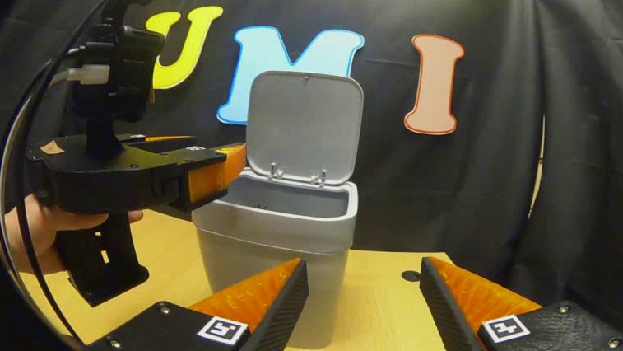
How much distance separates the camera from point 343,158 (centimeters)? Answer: 42.8 centimeters
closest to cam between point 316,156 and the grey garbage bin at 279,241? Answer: the grey garbage bin at 279,241
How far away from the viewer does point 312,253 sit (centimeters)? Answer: 27.0 centimeters
